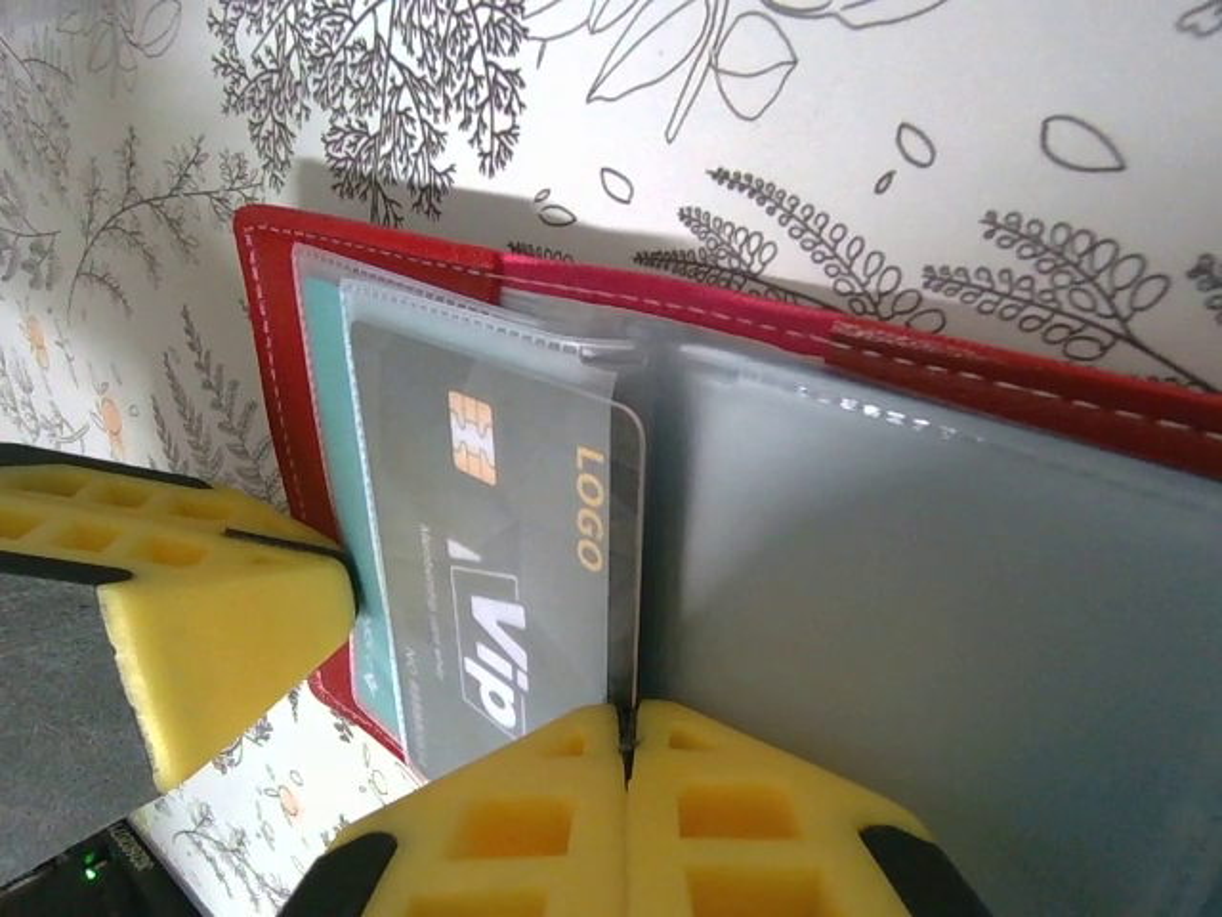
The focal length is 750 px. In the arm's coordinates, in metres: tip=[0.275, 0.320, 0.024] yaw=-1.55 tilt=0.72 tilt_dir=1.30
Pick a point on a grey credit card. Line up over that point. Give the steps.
Grey credit card: at (497, 554)
Spot straight below the gripper: (679, 701)
Offset right in the image ~ -0.021 m
Offset up in the image ~ 0.020 m
Image right, in the arm's axes = (cos(yaw), sin(yaw)) = (cos(-1.55), sin(-1.55)) = (0.021, -1.000)
Image up, in the arm's axes = (-sin(yaw), cos(yaw)) = (1.000, 0.021)
Move = offset right * image right + offset up * image up = -0.021 * (0.021, -1.000) + 0.020 * (1.000, 0.021) = (0.020, 0.021) m
New position = tip + move = (0.275, 0.320) + (0.020, 0.021) = (0.295, 0.341) m
Distance to move = sqrt(0.020**2 + 0.021**2) = 0.029 m
Lined up already (within 0.02 m)? 0.029 >= 0.02, so no
